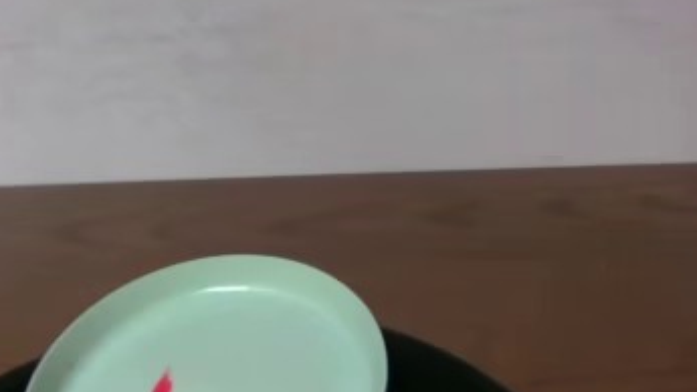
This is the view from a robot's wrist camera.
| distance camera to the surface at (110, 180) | 65 centimeters |
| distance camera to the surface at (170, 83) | 60 centimeters |
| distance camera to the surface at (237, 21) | 57 centimeters |
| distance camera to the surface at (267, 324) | 37 centimeters |
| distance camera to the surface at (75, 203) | 62 centimeters |
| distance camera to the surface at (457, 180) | 60 centimeters |
